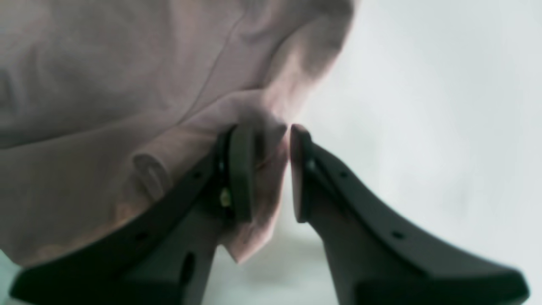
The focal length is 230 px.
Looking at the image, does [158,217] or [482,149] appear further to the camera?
[482,149]

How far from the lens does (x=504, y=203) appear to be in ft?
0.490

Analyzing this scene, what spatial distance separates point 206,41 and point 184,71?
2.1 centimetres

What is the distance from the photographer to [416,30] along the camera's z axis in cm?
14.8

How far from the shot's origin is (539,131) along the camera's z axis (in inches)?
5.88

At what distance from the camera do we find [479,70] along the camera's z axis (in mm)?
149

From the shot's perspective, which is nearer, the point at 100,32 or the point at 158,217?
the point at 158,217

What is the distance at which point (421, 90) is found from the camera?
0.149 metres

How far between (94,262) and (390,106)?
0.162 m

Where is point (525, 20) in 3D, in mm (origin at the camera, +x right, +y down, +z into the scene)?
(168, -87, 149)

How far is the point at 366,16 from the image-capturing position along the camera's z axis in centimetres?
14.7

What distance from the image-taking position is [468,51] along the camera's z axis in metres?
0.149

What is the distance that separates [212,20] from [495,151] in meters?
0.195

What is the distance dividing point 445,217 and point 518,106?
3.41 inches

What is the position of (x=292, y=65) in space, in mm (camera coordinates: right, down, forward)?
(11, -44, 116)

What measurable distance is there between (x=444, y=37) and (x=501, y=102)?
5.6 centimetres

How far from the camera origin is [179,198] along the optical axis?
0.233 ft

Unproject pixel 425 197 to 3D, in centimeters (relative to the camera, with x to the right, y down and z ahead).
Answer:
(10.0, 2.9, 15.0)

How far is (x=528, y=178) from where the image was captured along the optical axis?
14.9 cm

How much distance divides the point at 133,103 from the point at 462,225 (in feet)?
0.707

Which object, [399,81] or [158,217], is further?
[399,81]
